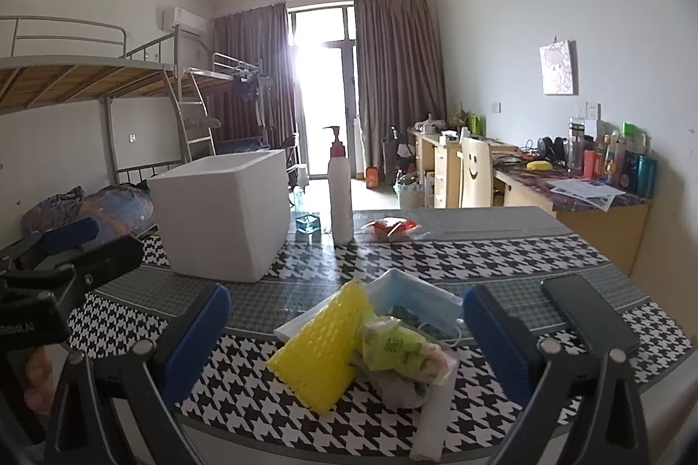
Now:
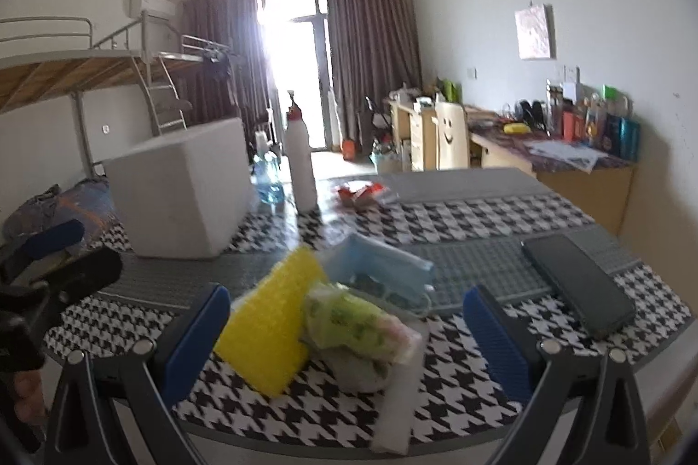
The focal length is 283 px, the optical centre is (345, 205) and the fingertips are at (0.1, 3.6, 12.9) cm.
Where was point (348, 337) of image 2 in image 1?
[397, 362]
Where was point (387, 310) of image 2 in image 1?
[430, 339]
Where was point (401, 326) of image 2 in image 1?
[442, 353]
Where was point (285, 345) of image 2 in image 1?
[335, 368]
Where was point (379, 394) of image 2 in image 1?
[416, 411]
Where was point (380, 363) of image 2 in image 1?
[420, 384]
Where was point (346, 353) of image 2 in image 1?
[393, 375]
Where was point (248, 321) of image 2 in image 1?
[303, 346]
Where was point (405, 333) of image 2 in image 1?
[444, 360]
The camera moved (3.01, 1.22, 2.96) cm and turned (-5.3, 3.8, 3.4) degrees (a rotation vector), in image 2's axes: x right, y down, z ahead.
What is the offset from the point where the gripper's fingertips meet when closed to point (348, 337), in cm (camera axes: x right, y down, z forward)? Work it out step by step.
In image 1: (397, 362)
Lens distortion: too large to triangulate
Estimated depth ~ 16.9 cm
Right of the camera ~ 0.2 cm
Down from the camera ~ 8.5 cm
From the fingertips = (right, down, depth) - fingertips = (0.2, 8.5, 16.9) - (0.1, 3.6, 12.9) = (0.1, 4.9, 4.0) cm
Is that point where the fingertips would close? no
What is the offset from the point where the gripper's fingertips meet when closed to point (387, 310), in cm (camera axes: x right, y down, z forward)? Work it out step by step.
In image 1: (430, 339)
Lens distortion: too large to triangulate
Estimated depth ~ 22.8 cm
Right of the camera ~ 3.6 cm
Down from the camera ~ 8.9 cm
From the fingertips = (right, down, depth) - fingertips = (3.6, 8.9, 22.8) - (0.1, 3.6, 12.9) = (3.5, 5.3, 9.9) cm
Is that point where the fingertips would close? no
